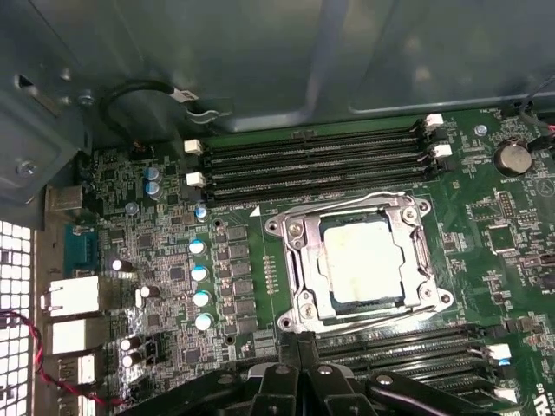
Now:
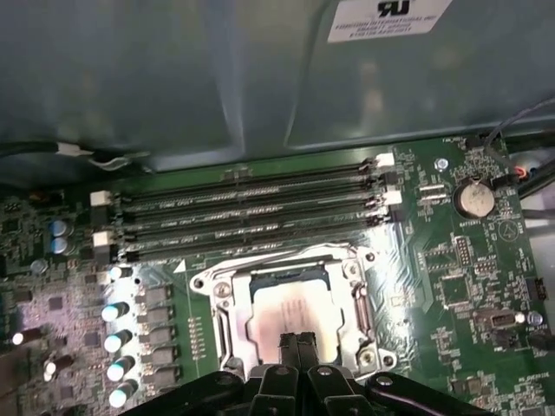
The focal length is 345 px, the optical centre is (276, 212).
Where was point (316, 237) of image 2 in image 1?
[374, 189]
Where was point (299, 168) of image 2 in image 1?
[357, 131]
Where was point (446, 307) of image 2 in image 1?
[494, 252]
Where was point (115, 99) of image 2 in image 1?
[239, 37]
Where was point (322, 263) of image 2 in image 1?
[382, 209]
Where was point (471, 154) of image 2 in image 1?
[506, 123]
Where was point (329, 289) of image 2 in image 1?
[390, 231]
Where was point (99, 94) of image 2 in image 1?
[230, 30]
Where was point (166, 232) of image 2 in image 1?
[243, 181]
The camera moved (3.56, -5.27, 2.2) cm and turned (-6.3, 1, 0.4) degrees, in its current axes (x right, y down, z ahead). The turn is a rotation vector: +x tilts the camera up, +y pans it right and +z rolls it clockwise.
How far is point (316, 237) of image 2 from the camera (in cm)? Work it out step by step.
Match in image 1: (374, 189)
Lens distortion: small
Without the rotation = (374, 189) rotated by (6.3, -1, -0.4) degrees = (369, 150)
Parallax in y = 150 - 237 = -87 px
Pixels from centre = 150 - 212 = -62 px
Depth = (focal length * move down - pixels from centre * move ahead) / parallax = (345 * (-5.27) - (-62) * 2.2) / (-87) = (-1818.15 - (-136.4)) / (-87) = -1681.75 / (-87) = 19.3 cm
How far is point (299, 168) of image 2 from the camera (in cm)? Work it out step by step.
Match in image 1: (357, 131)
Lens distortion: small
Without the rotation = (357, 131) rotated by (6.3, -1, -0.4) degrees = (352, 90)
Parallax in y = 90 - 168 = -78 px
Pixels from centre = 90 - 212 = -122 px
Depth = (focal length * move down - pixels from centre * move ahead) / parallax = (345 * (-5.27) - (-122) * 2.2) / (-78) = (-1818.15 - (-268.4)) / (-78) = -1549.75 / (-78) = 19.9 cm
